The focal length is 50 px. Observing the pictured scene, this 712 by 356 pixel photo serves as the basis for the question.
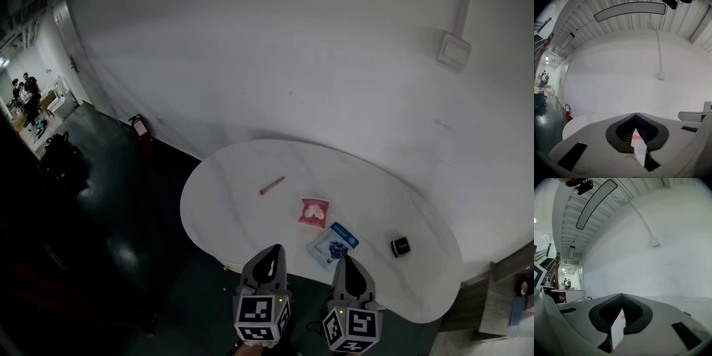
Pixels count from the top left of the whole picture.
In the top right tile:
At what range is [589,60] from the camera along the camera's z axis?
1.03 m

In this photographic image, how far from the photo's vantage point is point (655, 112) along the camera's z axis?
21.71 inches

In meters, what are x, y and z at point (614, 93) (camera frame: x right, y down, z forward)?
(-0.121, 0.066, 0.742)

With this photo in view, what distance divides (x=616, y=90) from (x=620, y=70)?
306 mm

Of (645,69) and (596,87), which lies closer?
(645,69)

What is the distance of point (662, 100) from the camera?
54.2cm

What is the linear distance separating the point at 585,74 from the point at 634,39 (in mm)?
1229

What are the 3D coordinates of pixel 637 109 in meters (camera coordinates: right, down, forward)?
(0.183, 0.263, 0.625)

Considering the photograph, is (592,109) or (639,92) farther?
(592,109)

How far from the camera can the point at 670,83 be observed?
53.0cm

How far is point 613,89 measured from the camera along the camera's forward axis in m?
0.76

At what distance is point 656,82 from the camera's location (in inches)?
23.31

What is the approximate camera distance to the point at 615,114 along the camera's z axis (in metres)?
0.69

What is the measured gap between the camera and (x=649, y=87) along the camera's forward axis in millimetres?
618

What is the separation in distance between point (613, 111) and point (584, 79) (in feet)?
2.86

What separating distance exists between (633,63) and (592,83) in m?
0.76

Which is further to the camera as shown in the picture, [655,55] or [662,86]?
[655,55]
